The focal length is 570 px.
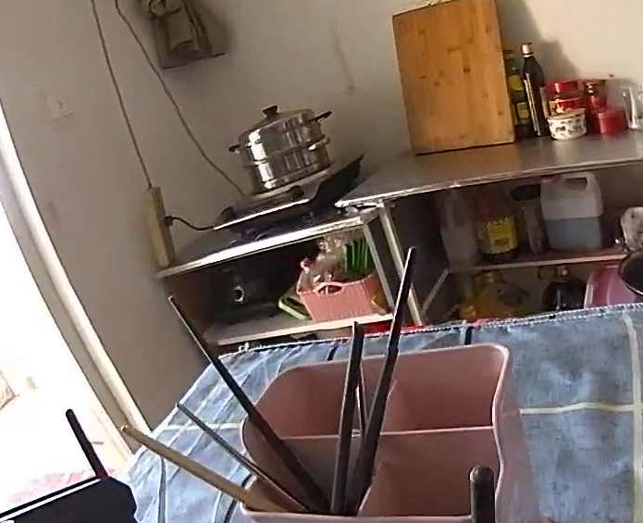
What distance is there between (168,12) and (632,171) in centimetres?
154.0

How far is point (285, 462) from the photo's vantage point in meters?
0.315

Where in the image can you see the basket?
(520, 471)

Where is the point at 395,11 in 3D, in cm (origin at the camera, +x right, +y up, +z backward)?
(17.0, 75.8, -159.7)

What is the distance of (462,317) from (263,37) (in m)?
1.120

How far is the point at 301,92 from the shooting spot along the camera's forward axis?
182.0 cm

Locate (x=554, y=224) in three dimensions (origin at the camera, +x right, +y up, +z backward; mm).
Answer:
(626, 118, -1475)

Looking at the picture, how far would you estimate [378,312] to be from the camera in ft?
4.735

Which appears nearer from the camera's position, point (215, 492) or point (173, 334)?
point (215, 492)

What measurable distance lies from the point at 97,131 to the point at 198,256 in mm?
495

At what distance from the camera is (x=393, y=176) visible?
1.476 m

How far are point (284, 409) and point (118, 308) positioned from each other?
53.65 inches

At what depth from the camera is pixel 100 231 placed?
5.108 feet

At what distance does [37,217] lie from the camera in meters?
1.414

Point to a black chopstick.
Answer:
(480,499)

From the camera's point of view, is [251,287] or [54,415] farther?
[54,415]

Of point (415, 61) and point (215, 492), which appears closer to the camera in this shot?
point (215, 492)

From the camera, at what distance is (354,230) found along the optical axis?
1.497 m

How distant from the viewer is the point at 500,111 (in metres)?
1.485
